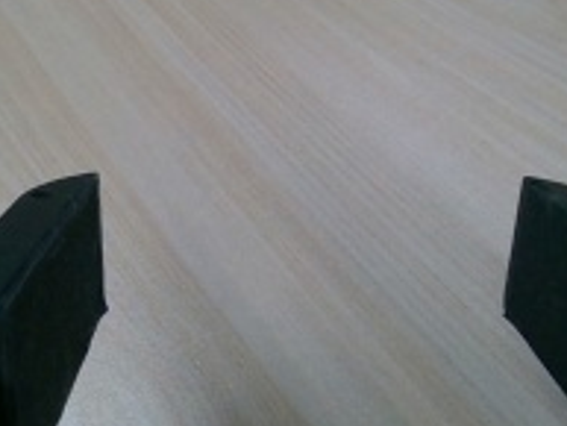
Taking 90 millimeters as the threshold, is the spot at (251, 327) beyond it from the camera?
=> yes
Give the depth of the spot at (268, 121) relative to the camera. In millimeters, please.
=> 177 millimeters
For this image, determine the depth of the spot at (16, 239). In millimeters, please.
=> 77 millimeters
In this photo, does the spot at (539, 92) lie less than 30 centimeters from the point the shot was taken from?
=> yes
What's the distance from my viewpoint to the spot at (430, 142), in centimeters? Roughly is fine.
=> 17 centimeters
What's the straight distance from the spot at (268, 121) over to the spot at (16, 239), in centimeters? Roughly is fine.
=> 11 centimeters
